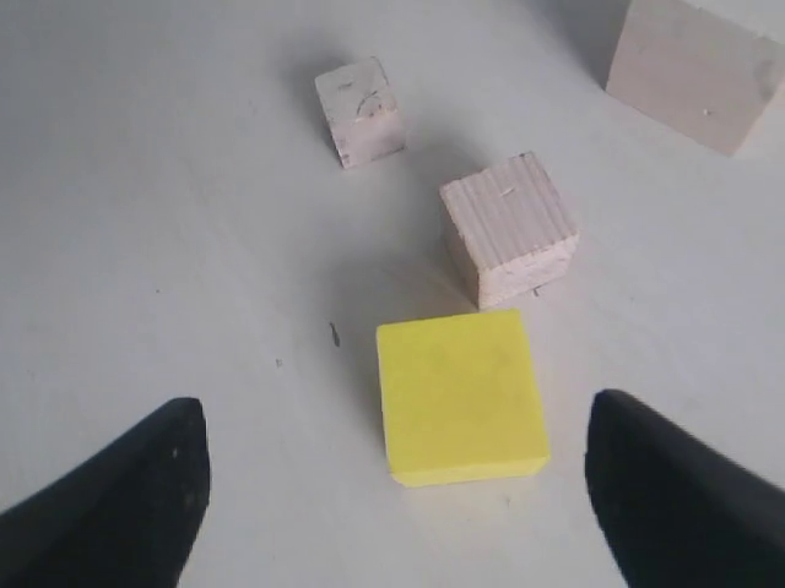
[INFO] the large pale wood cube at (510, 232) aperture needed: 2.3 inches
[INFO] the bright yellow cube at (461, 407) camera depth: 9.2 inches
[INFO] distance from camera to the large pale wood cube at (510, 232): 10.9 inches
